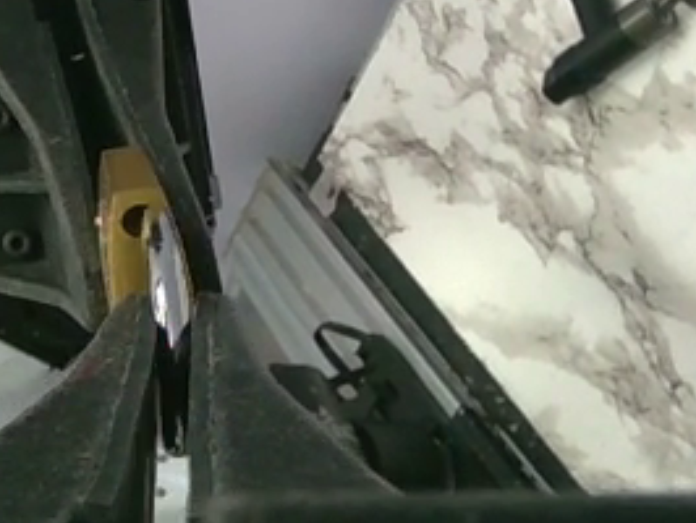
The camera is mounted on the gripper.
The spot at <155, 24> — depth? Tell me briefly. 21.7 centimeters, roughly.
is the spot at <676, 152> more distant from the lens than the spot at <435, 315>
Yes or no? no
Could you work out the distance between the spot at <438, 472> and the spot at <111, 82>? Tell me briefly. approx 44.6 centimeters
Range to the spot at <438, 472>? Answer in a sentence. The camera is 61.1 centimeters from the spot at <438, 472>.
